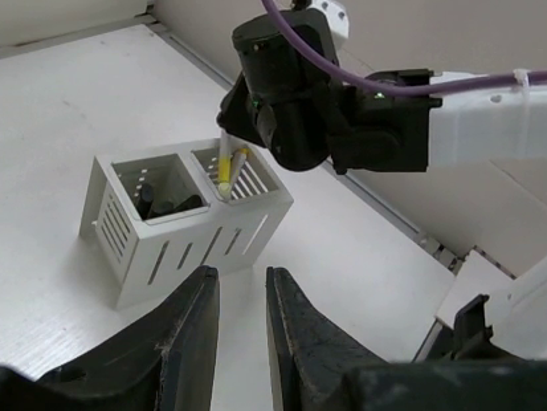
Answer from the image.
Is the spot at pixel 80,365 located more distant from the camera compared to the slotted holder at 182,219? Return a boolean. Answer: False
Need depth of the spot at pixel 444,346 from the camera. Reply in plain English. Answer: 68 cm from the camera.
farther from camera: the spot at pixel 77,3 or the spot at pixel 354,110? Reply in plain English. Answer: The spot at pixel 77,3 sits farther back.
